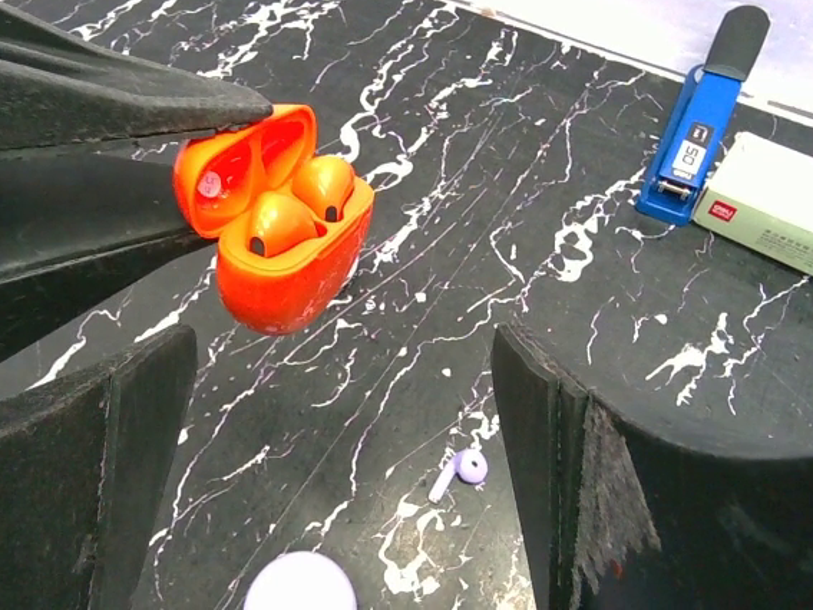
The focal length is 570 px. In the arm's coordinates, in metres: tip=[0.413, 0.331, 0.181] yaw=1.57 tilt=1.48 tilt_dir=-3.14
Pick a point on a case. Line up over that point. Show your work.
Case: at (276, 294)
Going straight down, the gripper lands at: (343, 334)
Offset right in the picture ~ -0.011 m
Offset up in the picture ~ -0.005 m (measured in the arm's xy plane; from this camera angle, the point appears above the landing spot)
Picture right, in the arm's axes = (cos(yaw), sin(yaw)) = (cos(1.57), sin(1.57)) = (0.001, 1.000)
Picture up, in the arm's axes = (-sin(yaw), cos(yaw)) = (-1.000, 0.001)
Move = offset right * picture right + offset up * picture up = -0.011 * (0.001, 1.000) + (-0.005) * (-1.000, 0.001) = (0.005, -0.011) m
Target = tip + move = (0.413, 0.331) + (0.005, -0.011) = (0.418, 0.320) m
Distance to move = sqrt(0.005**2 + (-0.011)**2) = 0.012 m
Lined up to begin with (within 0.02 m)? 0.012 < 0.02, so yes
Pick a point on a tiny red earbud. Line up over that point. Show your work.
Tiny red earbud: at (323, 183)
Going straight down, the gripper lands at: (343, 334)
Offset right in the picture ~ -0.001 m
Offset up in the picture ~ 0.022 m
Picture right, in the arm's axes = (cos(yaw), sin(yaw)) = (cos(1.57), sin(1.57)) = (0.001, 1.000)
Picture up, in the arm's axes = (-sin(yaw), cos(yaw)) = (-1.000, 0.001)
Move = offset right * picture right + offset up * picture up = -0.001 * (0.001, 1.000) + 0.022 * (-1.000, 0.001) = (-0.022, -0.001) m
Target = tip + move = (0.413, 0.331) + (-0.022, -0.001) = (0.391, 0.330) m
Distance to move = sqrt((-0.022)**2 + (-0.001)**2) = 0.022 m
Lined up to begin with (within 0.02 m)? 0.022 >= 0.02, so no
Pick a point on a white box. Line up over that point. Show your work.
White box: at (766, 200)
Going straight down, the gripper lands at: (343, 334)
Offset right in the picture ~ 0.221 m
Offset up in the picture ~ 0.133 m
Picture right, in the arm's axes = (cos(yaw), sin(yaw)) = (cos(1.57), sin(1.57)) = (0.001, 1.000)
Picture up, in the arm's axes = (-sin(yaw), cos(yaw)) = (-1.000, 0.001)
Move = offset right * picture right + offset up * picture up = 0.221 * (0.001, 1.000) + 0.133 * (-1.000, 0.001) = (-0.133, 0.221) m
Target = tip + move = (0.413, 0.331) + (-0.133, 0.221) = (0.280, 0.552) m
Distance to move = sqrt((-0.133)**2 + 0.221**2) = 0.258 m
Lined up to begin with (within 0.02 m)? 0.258 >= 0.02, so no
